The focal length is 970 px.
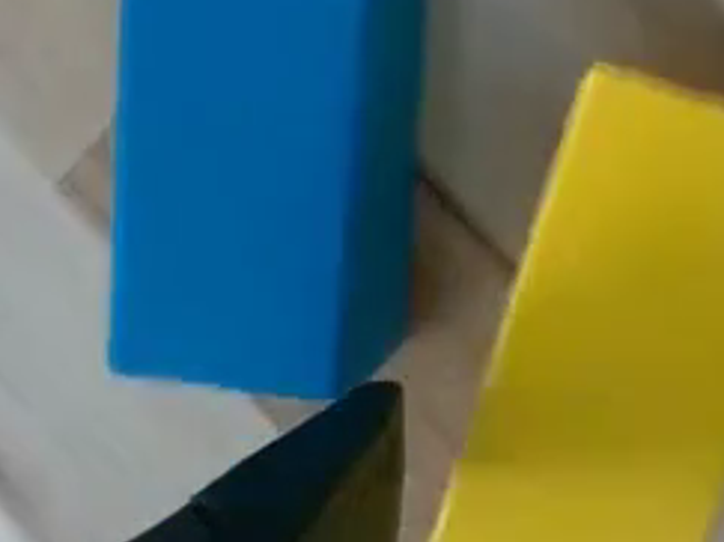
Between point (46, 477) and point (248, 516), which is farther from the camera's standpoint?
point (46, 477)

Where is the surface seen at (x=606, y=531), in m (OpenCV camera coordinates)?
(0.027, 0.029, 0.105)

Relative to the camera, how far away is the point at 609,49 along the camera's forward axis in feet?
0.410

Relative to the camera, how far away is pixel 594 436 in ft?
0.339

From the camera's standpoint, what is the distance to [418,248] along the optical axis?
136mm

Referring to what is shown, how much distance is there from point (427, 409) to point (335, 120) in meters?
0.049

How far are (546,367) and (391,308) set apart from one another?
0.101ft

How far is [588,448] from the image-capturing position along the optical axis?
104mm

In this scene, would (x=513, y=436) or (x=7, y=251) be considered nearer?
(x=513, y=436)

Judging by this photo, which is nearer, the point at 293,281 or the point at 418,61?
the point at 293,281

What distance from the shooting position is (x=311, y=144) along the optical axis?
0.108 metres

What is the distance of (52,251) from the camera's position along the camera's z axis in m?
0.151

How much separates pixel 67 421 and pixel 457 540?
0.071 m

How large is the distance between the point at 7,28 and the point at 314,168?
0.215 ft

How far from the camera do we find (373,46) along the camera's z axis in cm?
11.1

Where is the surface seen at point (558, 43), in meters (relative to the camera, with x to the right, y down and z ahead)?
(0.026, -0.031, 0.127)

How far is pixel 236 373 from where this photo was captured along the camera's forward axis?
0.374ft
